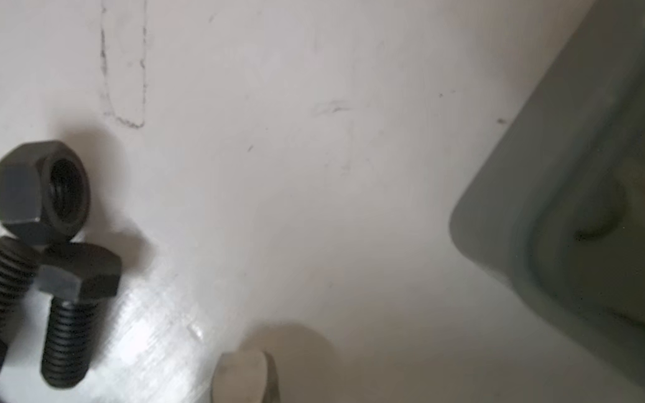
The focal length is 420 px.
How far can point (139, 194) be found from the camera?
105 millimetres

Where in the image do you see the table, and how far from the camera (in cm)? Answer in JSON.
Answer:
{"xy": [293, 43], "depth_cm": 10.9}

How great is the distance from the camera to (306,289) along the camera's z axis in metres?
0.108

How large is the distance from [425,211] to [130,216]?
0.248ft

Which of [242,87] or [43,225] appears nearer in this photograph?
[43,225]

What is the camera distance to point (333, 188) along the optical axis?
108 mm

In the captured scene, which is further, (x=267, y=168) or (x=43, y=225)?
(x=267, y=168)

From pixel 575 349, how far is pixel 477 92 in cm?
6.2

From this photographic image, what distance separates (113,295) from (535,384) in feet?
0.343

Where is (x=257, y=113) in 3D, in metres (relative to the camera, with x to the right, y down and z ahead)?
(-0.017, -0.021, 0.108)

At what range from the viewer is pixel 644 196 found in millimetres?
111

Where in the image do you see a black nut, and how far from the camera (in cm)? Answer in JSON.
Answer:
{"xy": [41, 191], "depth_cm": 8.3}

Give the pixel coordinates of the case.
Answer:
[545, 236]

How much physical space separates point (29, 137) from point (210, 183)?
0.051m

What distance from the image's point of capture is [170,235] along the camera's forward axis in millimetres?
106

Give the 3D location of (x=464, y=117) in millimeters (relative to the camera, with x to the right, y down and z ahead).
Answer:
(33, -19, 110)

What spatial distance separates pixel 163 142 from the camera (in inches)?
4.16

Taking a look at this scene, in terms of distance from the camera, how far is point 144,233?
105 millimetres

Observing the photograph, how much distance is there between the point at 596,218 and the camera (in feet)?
0.359
